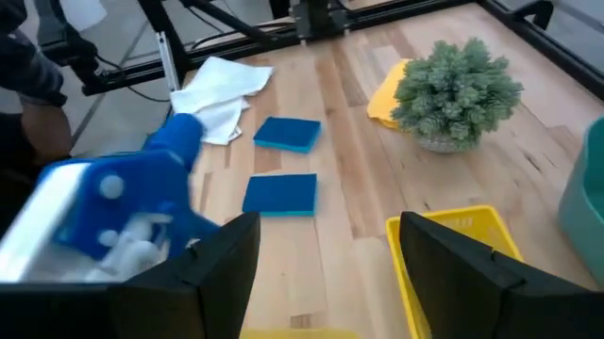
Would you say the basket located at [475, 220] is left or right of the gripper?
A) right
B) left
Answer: A)
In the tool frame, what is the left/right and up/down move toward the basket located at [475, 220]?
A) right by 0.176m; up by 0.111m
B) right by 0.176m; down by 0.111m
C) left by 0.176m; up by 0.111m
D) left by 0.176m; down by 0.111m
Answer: B)
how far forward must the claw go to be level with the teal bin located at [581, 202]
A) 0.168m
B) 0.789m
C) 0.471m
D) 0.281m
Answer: A)
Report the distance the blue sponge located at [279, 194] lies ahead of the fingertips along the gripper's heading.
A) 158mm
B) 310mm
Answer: B)
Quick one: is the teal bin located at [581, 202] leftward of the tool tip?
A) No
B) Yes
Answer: A)
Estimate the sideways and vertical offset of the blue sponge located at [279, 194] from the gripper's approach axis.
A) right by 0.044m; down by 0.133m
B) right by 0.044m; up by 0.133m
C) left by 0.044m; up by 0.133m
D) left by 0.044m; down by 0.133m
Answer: D)
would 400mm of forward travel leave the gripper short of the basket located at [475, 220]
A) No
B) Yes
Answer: A)
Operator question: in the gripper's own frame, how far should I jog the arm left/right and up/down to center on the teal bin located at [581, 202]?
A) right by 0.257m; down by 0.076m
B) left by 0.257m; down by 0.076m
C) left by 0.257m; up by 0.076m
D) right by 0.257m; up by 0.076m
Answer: A)
